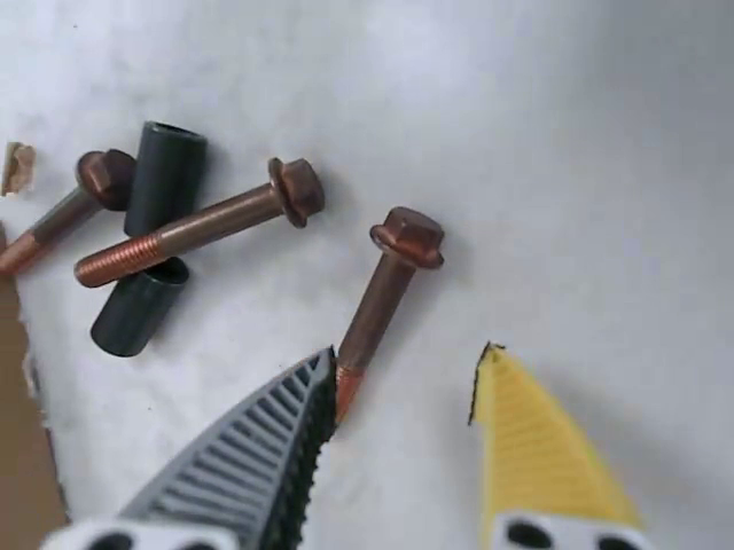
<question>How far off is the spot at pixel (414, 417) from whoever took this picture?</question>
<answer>6.3 in.</answer>
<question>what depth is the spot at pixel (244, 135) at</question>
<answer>6.7 in.</answer>
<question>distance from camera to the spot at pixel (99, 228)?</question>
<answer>7.6 in.</answer>
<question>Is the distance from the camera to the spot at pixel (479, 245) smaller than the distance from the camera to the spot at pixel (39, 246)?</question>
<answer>Yep.</answer>
